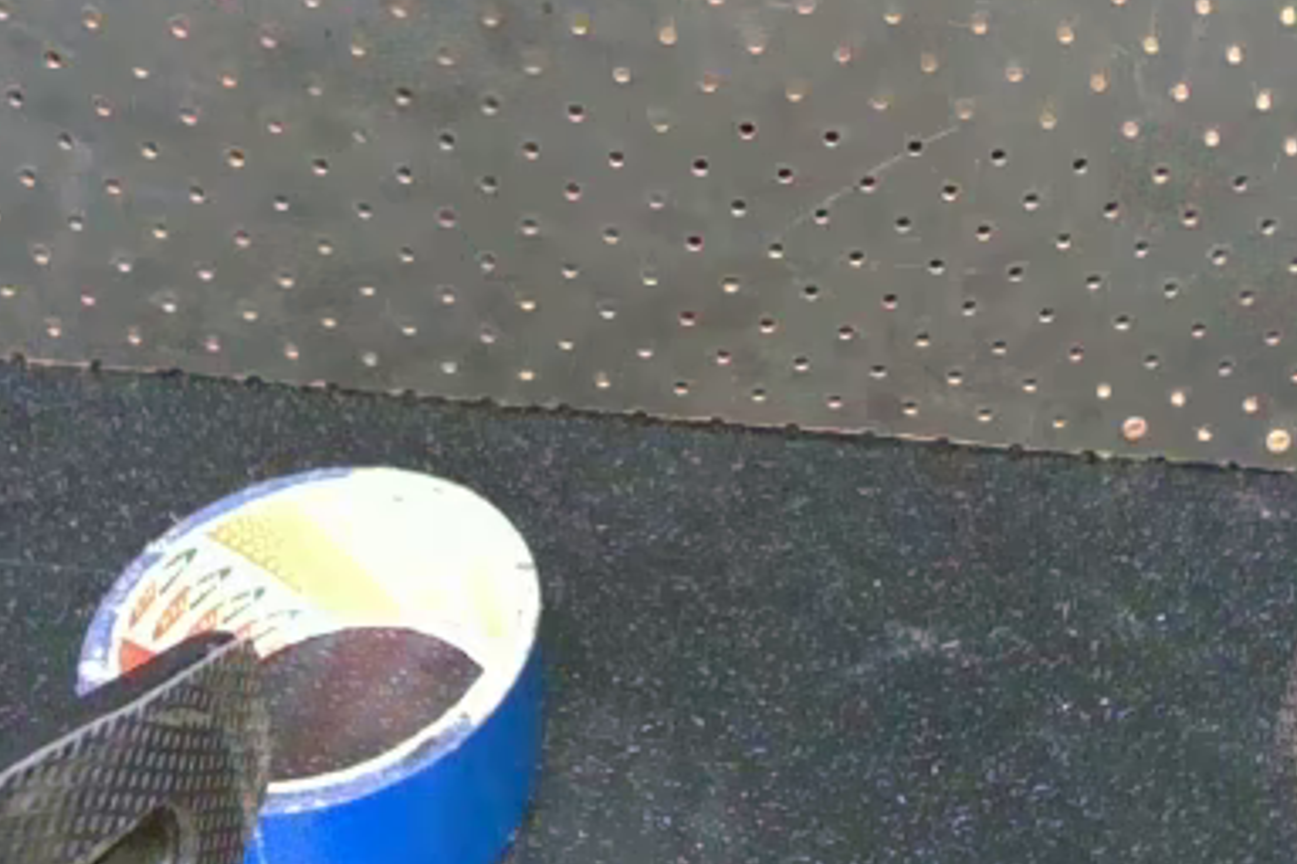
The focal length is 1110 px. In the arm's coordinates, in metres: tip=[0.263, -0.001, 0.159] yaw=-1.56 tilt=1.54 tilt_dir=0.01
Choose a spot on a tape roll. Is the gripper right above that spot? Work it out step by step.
Tape roll: pixel (360, 567)
Going straight down, the gripper lands: below the image
Offset right in the image ≈ -0.094 m
Offset up in the image ≈ 0.135 m
Image right, in the arm's axes = (cos(yaw), sin(yaw)) = (cos(-1.56), sin(-1.56)) = (0.011, -1.000)
Image up, in the arm's axes = (-sin(yaw), cos(yaw)) = (1.000, 0.011)
Move = offset right · image right + offset up · image up = -0.094 · (0.011, -1.000) + 0.135 · (1.000, 0.011) = (0.134, 0.095) m
Target = tip + move = (0.263, -0.001) + (0.134, 0.095) = (0.397, 0.094) m
Length of the move = √(0.134² + 0.095²) = 0.164 m
Lined up (within 0.02 m)? 0.164 ≥ 0.02, so no
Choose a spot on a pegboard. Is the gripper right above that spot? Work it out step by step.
Pegboard: pixel (1180, 76)
Going straight down, the gripper lands: below the image
Offset right in the image ≈ 0.117 m
Offset up in the image ≈ 0.250 m
Image right, in the arm's axes = (cos(yaw), sin(yaw)) = (cos(-1.56), sin(-1.56)) = (0.011, -1.000)
Image up, in the arm's axes = (-sin(yaw), cos(yaw)) = (1.000, 0.011)
Move = offset right · image right + offset up · image up = 0.117 · (0.011, -1.000) + 0.250 · (1.000, 0.011) = (0.251, -0.114) m
Target = tip + move = (0.263, -0.001) + (0.251, -0.114) = (0.514, -0.115) m
Length of the move = √(0.251² + (-0.114)²) = 0.276 m
Lined up (within 0.02 m)? 0.276 ≥ 0.02, so no
